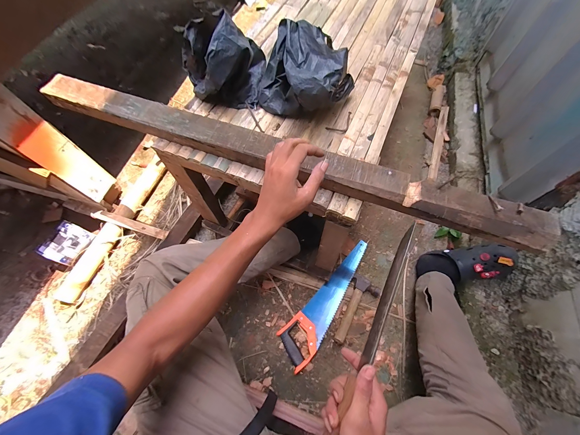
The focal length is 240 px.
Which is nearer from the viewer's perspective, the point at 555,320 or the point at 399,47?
the point at 555,320

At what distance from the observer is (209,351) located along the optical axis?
17.93 inches

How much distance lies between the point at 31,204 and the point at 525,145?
186.0 centimetres

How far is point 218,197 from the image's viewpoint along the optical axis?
0.945 m

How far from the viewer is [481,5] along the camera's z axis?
1.241 m

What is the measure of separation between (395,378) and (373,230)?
461mm

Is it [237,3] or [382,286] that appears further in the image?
[237,3]

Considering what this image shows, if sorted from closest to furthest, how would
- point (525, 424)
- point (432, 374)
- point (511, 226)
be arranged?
point (511, 226), point (432, 374), point (525, 424)

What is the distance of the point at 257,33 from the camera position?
2.304 ft

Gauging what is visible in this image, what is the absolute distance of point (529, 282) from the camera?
635 millimetres

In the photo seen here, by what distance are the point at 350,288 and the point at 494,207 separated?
0.492 metres

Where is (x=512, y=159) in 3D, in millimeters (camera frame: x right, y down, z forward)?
(717, -187, 784)

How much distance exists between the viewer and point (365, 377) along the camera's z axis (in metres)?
0.304

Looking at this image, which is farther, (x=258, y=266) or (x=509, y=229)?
(x=258, y=266)

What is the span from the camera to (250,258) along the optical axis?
367 millimetres

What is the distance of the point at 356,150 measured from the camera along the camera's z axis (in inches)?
20.21

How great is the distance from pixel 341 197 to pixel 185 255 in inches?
14.26

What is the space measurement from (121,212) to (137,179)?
0.480 ft

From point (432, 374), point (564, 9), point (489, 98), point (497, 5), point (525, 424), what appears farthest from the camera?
point (497, 5)

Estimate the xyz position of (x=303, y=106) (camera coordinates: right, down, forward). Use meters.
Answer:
(0.027, -0.231, 0.504)

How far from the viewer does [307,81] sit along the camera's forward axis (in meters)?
0.443

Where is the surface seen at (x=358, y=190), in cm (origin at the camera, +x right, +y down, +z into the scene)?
(12.3, -4.9, 43.7)

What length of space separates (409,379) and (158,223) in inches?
37.81
